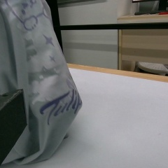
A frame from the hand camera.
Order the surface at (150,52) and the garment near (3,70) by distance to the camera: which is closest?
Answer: The nearer one is the garment near (3,70).
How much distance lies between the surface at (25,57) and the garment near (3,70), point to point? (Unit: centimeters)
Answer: ~3.6 cm
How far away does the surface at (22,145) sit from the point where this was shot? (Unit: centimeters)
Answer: 20.7 cm or so.
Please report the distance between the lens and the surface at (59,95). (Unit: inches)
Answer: Looks like 7.8 in.
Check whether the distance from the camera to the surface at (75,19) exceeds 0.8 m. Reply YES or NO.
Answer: YES
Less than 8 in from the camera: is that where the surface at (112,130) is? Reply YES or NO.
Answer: NO
